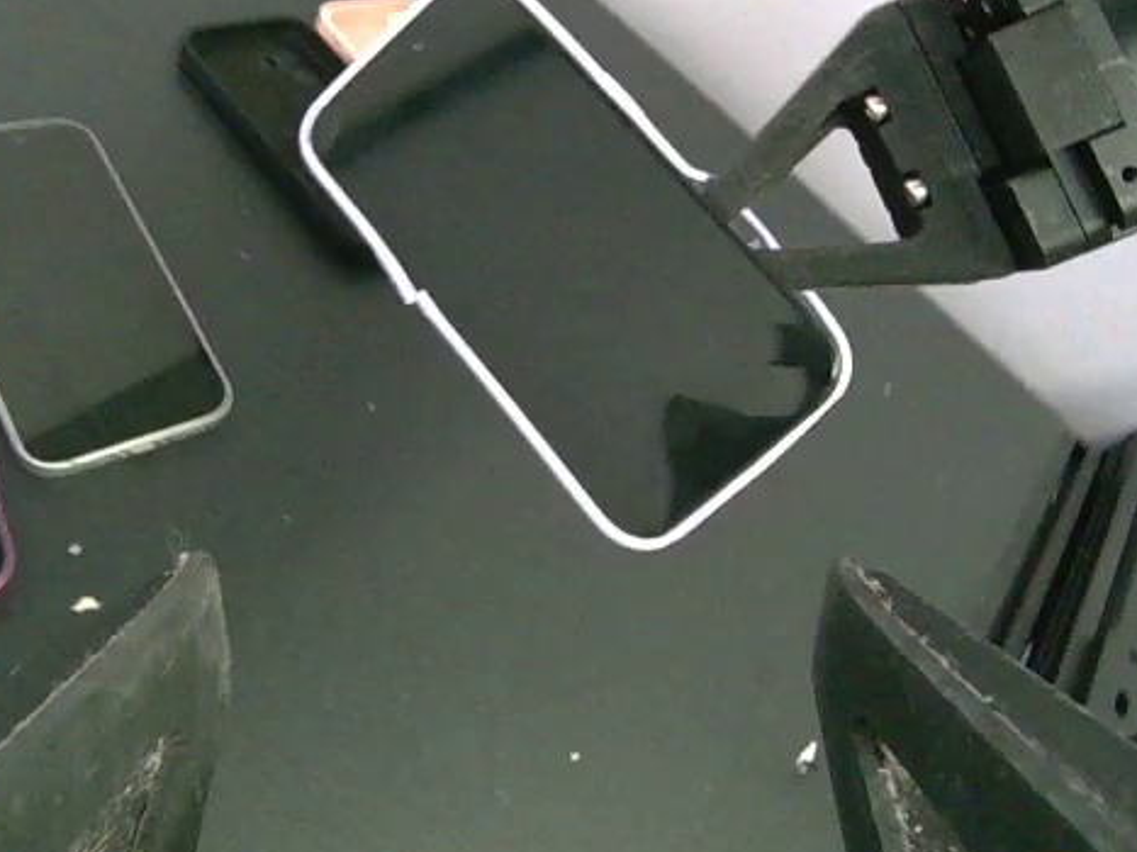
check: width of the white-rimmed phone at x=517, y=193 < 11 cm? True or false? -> True
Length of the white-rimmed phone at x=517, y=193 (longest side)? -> It's about 14.7 cm long.
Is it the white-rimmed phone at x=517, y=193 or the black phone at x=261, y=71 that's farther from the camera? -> The black phone is further.
